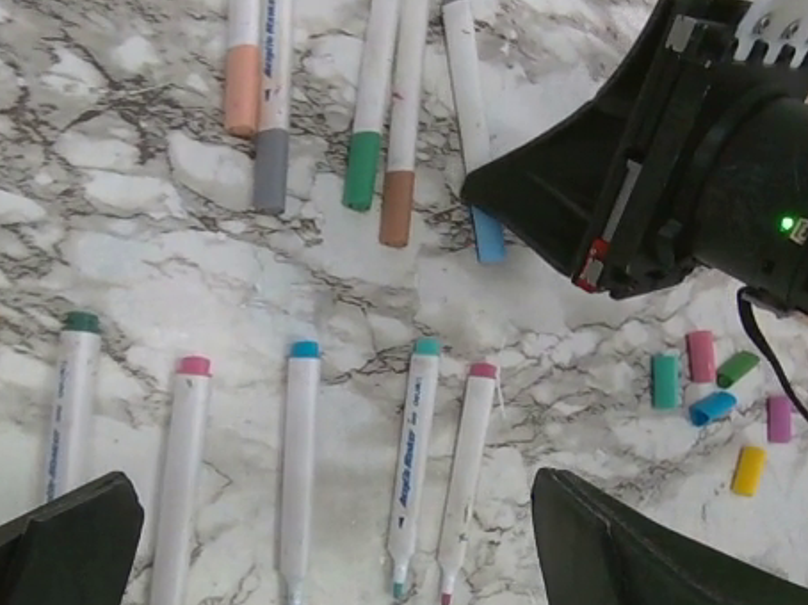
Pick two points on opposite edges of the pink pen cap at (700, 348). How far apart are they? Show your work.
True span ≈ 3.0 cm
Edges: (699, 331), (704, 382)
Span in the image = √((704 - 699)² + (382 - 331)²) = 51 px
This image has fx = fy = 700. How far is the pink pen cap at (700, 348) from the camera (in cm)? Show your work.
Distance from the camera = focal length · true span / span in the image = 700 · 3.0 / 51 = 41.2 cm
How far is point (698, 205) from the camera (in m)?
0.227
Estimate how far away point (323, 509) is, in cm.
29.0
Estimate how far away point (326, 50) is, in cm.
28.6
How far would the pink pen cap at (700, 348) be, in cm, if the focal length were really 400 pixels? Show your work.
Distance from the camera = focal length · true span / span in the image = 400 · 3.0 / 51 = 23.5 cm
